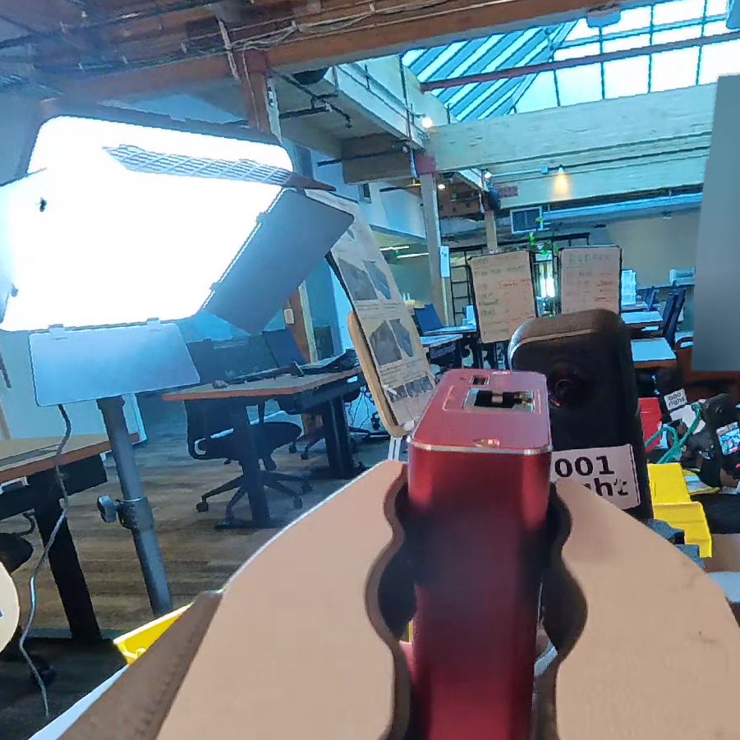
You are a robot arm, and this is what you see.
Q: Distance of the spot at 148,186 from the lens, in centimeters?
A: ~63.0 centimeters.
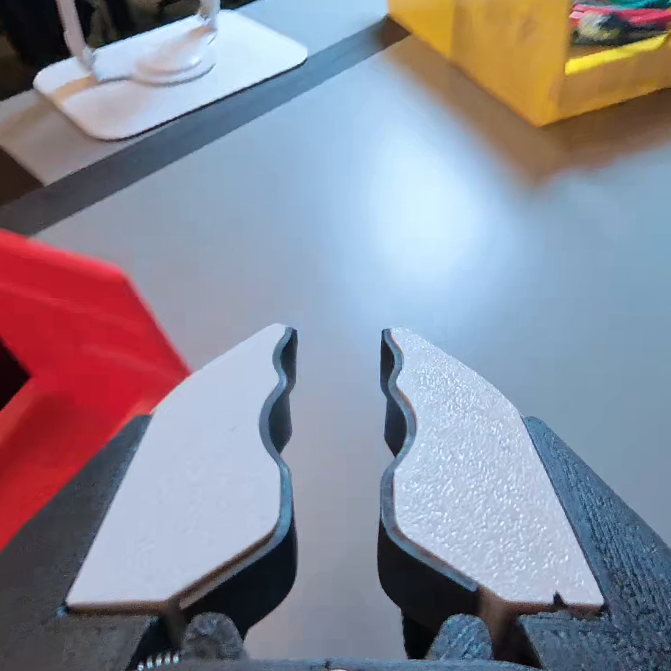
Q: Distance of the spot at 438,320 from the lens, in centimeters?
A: ~28.8 centimeters.
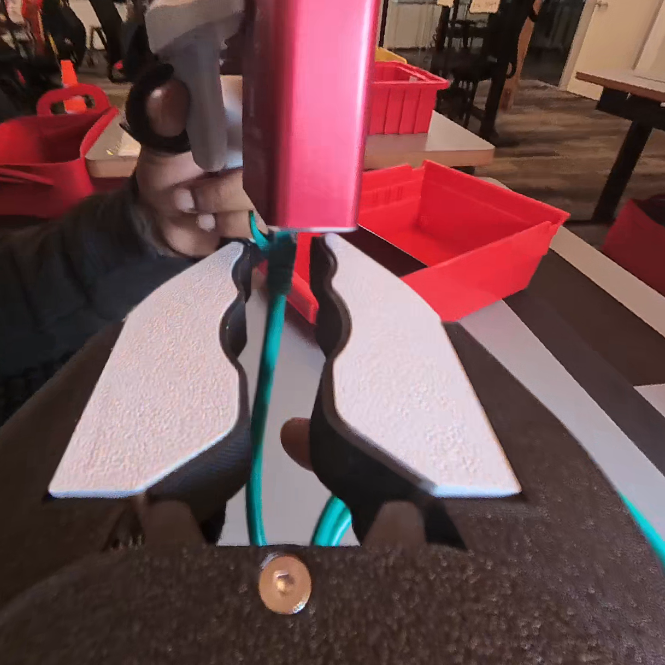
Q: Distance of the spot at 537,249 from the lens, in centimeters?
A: ~51.4 centimeters.
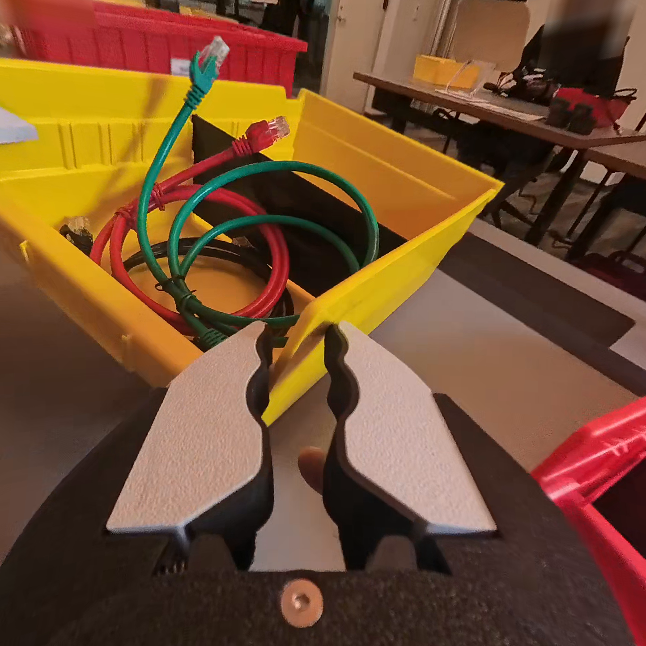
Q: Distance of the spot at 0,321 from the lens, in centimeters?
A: ~24.8 centimeters.
